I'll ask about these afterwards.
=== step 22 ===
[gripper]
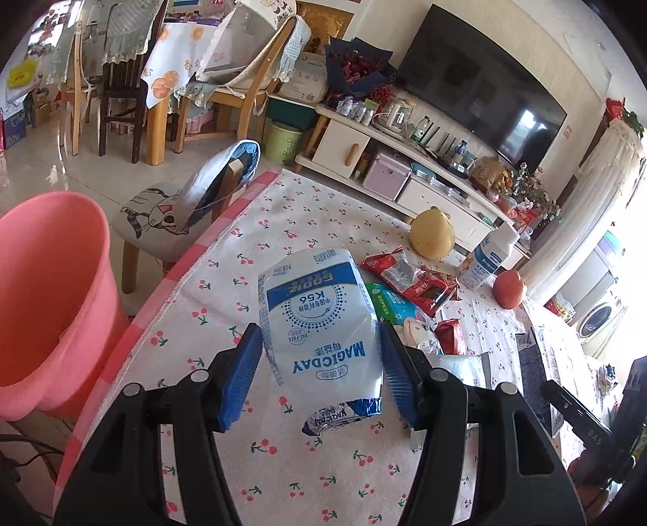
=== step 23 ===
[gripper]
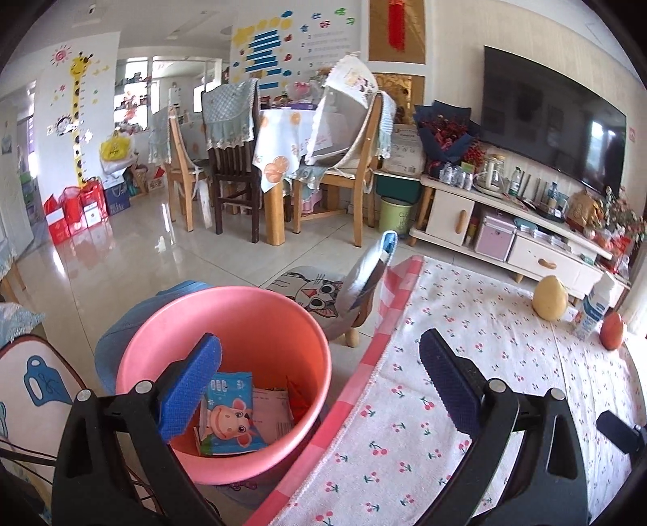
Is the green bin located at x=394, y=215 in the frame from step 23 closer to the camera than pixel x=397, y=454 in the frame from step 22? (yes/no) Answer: no
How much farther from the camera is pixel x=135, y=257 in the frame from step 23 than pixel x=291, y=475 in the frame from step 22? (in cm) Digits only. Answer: 122.7
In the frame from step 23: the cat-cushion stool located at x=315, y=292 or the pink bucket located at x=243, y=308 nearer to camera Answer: pink bucket
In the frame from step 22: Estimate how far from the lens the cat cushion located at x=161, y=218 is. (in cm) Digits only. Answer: 48.5
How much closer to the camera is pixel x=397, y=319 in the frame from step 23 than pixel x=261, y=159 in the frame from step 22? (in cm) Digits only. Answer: 110.6
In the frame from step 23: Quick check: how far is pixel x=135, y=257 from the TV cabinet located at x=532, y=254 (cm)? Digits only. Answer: 251.2
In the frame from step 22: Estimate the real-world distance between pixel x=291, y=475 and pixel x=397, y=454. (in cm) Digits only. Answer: 9.3
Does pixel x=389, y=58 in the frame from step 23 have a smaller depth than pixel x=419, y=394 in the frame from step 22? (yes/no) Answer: no
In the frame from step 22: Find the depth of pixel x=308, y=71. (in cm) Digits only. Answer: 114.6
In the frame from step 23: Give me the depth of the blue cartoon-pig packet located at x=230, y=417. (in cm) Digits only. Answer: 22.8
